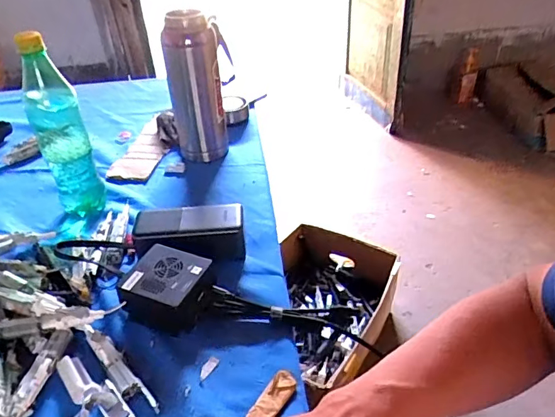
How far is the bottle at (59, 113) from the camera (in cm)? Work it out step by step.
Edge pixels: (28, 31), (85, 216)
Real span ≈ 25.0 cm
Apparent span = sqrt((85 - 28)^2 + (216 - 31)^2) = 194 px
Focal length ≈ 470 px
Distance from the camera = focal length * real span / apparent span = 470 * 25.0 / 194 = 60.6 cm
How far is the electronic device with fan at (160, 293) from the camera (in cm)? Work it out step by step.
Edge pixels: (122, 276), (206, 302)
Real span ≈ 9.4 cm
Apparent span = sqrt((206 - 122)^2 + (302 - 276)^2) = 88 px
Distance from the camera = focal length * real span / apparent span = 470 * 9.4 / 88 = 50.2 cm
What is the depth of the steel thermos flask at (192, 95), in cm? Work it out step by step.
Edge pixels: (188, 9), (212, 161)
Real span ≈ 24.0 cm
Apparent span = sqrt((212 - 188)^2 + (161 - 9)^2) = 154 px
Distance from the camera = focal length * real span / apparent span = 470 * 24.0 / 154 = 73.2 cm
